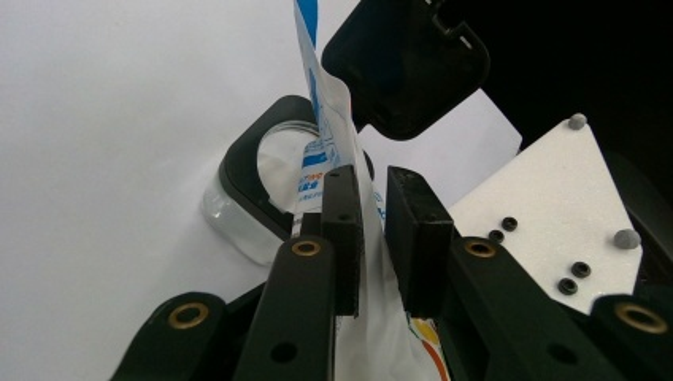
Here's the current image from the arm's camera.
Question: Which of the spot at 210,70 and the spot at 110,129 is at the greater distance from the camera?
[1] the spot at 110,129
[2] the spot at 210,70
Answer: 2

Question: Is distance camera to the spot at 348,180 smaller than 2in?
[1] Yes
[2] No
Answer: 2

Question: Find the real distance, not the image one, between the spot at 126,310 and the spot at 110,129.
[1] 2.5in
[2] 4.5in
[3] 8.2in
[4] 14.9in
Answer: 2

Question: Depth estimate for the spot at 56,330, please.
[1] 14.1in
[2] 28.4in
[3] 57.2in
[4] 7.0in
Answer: 4

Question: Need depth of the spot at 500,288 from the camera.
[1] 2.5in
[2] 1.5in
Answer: 1

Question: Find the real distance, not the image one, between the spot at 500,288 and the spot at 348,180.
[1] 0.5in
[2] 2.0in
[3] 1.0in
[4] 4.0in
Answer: 2

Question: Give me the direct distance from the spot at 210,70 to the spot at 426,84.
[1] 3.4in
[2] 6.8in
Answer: 2

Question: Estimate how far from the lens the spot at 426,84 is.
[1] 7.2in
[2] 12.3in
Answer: 1

